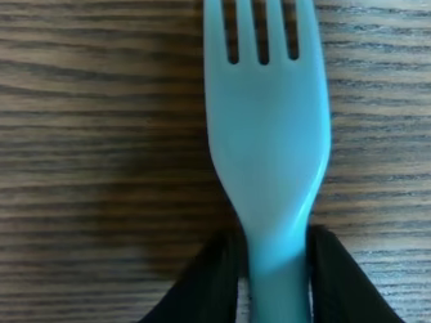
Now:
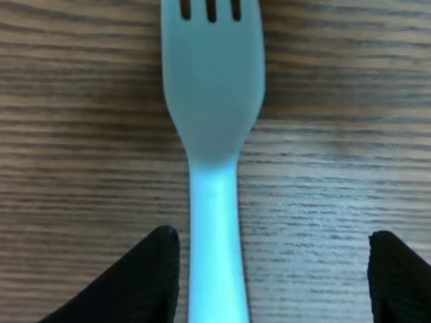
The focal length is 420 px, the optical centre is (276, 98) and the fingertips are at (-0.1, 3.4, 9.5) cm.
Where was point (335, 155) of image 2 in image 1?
[418, 221]
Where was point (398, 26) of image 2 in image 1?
out of view
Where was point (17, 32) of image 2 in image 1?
[37, 98]
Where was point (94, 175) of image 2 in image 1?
[127, 266]
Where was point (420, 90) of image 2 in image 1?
out of view
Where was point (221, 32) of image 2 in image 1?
[276, 74]
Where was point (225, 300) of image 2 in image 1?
out of view
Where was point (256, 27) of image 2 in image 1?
[318, 64]
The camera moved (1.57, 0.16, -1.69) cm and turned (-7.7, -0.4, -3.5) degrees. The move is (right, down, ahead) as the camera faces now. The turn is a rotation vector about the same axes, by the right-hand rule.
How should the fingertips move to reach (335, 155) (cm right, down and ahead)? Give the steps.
In image 1: (418, 221)
Lens distortion: small
Without the rotation = (418, 221) rotated by (7.7, 0.4, 3.5) degrees = (411, 170)
Shift in x = 411 - 335 = 76 px
Pixels from centre = 411 - 276 = 135 px
Depth = (focal length * move right - pixels from centre * move ahead) / shift = (420 * 1.57 - 135 * (-1.69)) / 76 = (659.4 - (-228.15)) / 76 = 887.55 / 76 = 11.7 cm
Right of the camera = (x - centre x) * depth / focal length = (335 - 276) * 11.7 / 420 = 1.6 cm
Down from the camera = (y - centre y) * depth / focal length = (155 - 98) * 11.7 / 420 = 1.6 cm
From the fingertips = (right, down, depth) - fingertips = (1.6, 1.6, 11.7) - (-0.1, 3.4, 9.5) = (1.7, -1.8, 2.2) cm
Would the fingertips close on that exact spot? no
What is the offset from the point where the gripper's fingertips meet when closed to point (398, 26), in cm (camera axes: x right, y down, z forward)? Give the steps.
In image 1: out of view, so can't triangulate
Depth by eye ~ 10.5 cm
Right of the camera = (x - centre x) * depth / focal length = (398 - 276) * 10.5 / 420 = 3.0 cm
Down from the camera = (y - centre y) * depth / focal length = (26 - 98) * 10.5 / 420 = -1.8 cm
From the fingertips = (right, down, depth) - fingertips = (3.0, -1.8, 10.5) - (-0.1, 3.4, 9.5) = (3.1, -5.2, 1.0) cm
Would the fingertips close on that exact spot? no
